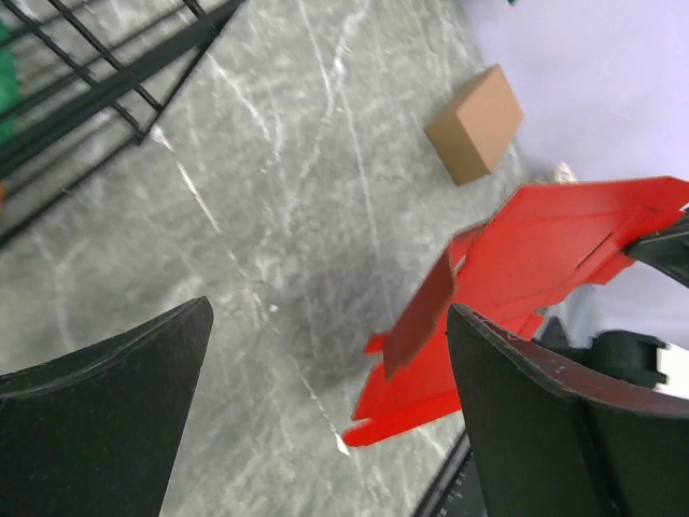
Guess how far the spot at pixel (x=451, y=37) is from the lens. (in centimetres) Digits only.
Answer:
64.8
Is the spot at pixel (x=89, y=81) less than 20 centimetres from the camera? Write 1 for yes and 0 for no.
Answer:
0
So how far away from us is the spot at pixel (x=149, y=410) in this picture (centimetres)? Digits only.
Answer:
10.5
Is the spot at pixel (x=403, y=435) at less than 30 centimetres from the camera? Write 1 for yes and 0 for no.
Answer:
0
